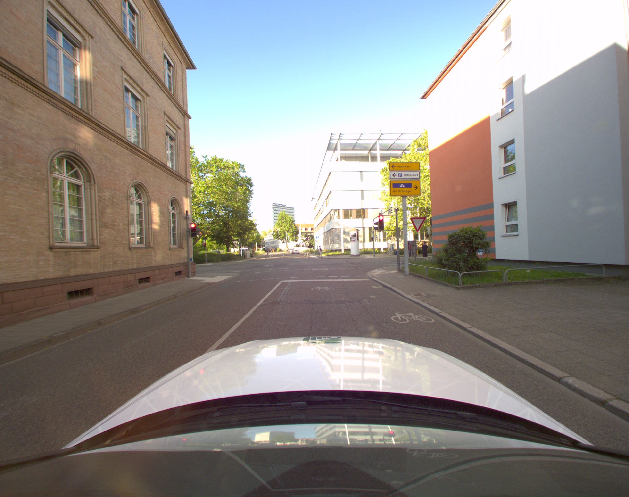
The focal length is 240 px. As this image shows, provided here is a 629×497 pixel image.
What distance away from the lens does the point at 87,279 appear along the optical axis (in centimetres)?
732

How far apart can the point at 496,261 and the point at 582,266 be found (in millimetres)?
3648

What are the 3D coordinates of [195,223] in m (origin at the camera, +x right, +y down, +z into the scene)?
(-7.36, -1.38, 14.02)

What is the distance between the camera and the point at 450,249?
9.01m

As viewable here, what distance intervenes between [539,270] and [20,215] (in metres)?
15.5

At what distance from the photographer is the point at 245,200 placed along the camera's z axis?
33.8 metres

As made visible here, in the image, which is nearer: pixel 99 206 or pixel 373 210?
pixel 99 206

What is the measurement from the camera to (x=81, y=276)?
7253mm

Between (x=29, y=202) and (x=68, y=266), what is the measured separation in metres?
1.91

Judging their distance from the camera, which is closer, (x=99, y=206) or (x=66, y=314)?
(x=66, y=314)

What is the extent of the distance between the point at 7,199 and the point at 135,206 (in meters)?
5.01

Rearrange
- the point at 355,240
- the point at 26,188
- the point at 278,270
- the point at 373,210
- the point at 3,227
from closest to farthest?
the point at 3,227, the point at 26,188, the point at 278,270, the point at 355,240, the point at 373,210

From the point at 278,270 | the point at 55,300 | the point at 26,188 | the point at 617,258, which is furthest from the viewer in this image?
the point at 278,270

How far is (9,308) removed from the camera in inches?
210

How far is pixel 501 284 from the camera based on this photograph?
7.51m

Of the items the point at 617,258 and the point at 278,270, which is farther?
the point at 278,270

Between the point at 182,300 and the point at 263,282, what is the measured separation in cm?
391

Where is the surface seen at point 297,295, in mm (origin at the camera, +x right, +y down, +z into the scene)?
(-705, 1565, 7765)

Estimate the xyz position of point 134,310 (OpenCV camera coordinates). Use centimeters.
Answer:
(-520, 178, 665)

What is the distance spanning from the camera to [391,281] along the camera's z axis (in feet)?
32.7

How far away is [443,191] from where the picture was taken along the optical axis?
51.6 ft

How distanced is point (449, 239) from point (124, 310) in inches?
436

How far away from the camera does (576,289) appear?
6293mm
